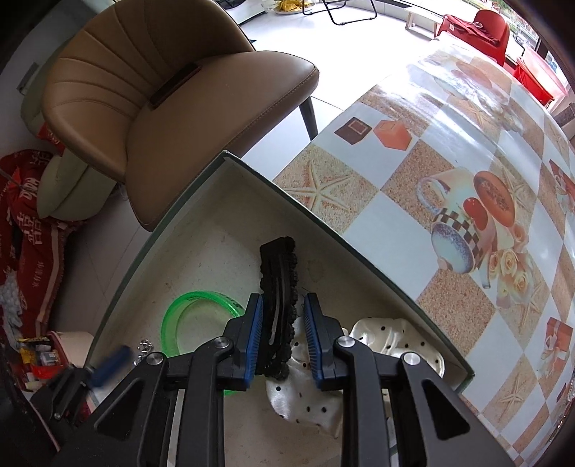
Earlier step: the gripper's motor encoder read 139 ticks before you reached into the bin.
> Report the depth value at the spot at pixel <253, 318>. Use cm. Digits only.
10
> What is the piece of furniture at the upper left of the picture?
A brown padded chair
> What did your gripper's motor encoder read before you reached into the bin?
It read 139 ticks.
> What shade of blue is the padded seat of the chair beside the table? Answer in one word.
Brown
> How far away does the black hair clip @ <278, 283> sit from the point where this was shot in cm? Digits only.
13
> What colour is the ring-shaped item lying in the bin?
Bright green
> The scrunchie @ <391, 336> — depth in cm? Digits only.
10
